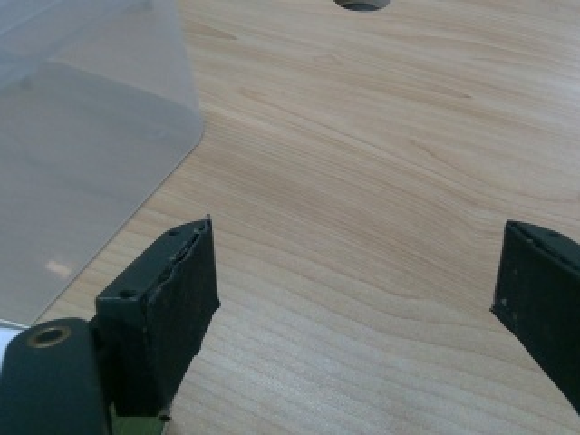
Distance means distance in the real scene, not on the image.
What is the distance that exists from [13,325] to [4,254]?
34 mm

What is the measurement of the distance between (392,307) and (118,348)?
0.127 metres

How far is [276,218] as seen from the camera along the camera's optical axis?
0.659ft

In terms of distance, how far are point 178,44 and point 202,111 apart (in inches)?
2.53

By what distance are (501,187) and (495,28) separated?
17.2 centimetres

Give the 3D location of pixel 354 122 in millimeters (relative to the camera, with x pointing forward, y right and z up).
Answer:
(240, 40, 59)

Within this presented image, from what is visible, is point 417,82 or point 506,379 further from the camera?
point 417,82

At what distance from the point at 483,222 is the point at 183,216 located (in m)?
0.152

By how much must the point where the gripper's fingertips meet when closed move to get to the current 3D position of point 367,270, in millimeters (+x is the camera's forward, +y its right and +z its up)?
(69, 18, -18)

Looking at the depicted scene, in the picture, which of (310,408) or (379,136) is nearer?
(310,408)

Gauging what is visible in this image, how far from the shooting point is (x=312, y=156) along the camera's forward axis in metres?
0.225

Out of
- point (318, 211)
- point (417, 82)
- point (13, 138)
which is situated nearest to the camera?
point (13, 138)

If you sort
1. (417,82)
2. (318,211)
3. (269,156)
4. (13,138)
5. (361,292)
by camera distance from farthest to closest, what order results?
(417,82) > (269,156) > (318,211) > (361,292) > (13,138)

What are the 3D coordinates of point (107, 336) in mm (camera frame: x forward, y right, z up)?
(67, -30, -20)

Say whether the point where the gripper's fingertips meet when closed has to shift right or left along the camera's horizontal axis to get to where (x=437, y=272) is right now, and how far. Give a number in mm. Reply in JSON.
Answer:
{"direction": "right", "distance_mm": 51}

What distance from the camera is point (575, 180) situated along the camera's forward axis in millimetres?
206

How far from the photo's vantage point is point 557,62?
0.269 m

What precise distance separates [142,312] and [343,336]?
0.373 ft

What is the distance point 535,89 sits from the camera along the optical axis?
0.828ft

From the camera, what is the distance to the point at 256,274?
183 mm

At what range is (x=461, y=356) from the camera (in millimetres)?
156

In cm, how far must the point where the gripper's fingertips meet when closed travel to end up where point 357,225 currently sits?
8.6

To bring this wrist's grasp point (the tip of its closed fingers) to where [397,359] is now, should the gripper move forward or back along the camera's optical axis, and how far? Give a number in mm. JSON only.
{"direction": "forward", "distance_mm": 45}

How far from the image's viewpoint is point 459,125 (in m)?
0.235

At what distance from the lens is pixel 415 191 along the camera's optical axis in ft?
0.678

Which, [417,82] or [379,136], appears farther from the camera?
[417,82]

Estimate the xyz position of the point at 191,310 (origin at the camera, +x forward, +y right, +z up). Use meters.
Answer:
(0.085, -0.021, -0.020)
